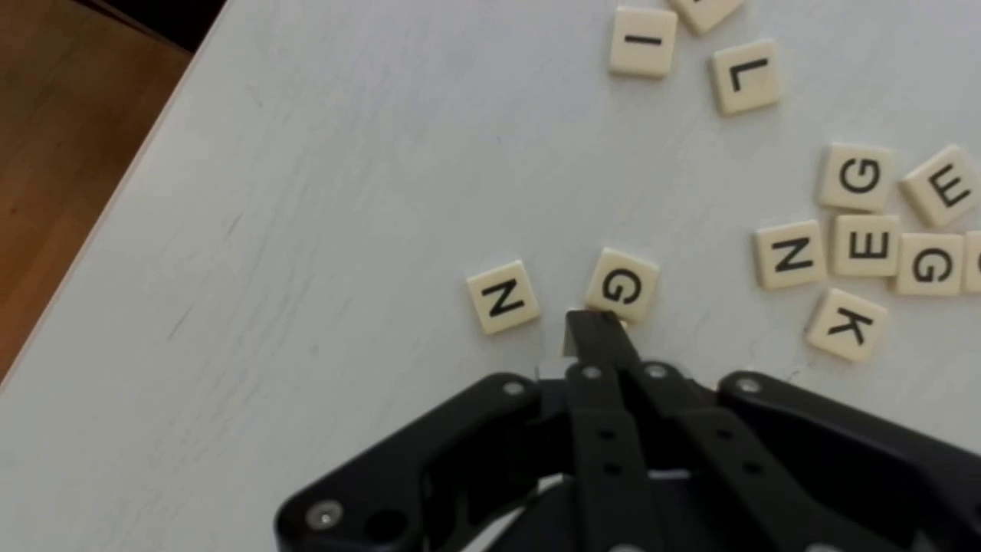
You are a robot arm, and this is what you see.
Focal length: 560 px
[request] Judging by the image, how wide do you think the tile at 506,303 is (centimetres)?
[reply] 1.9 cm
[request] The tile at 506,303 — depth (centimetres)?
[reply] 17.7 cm
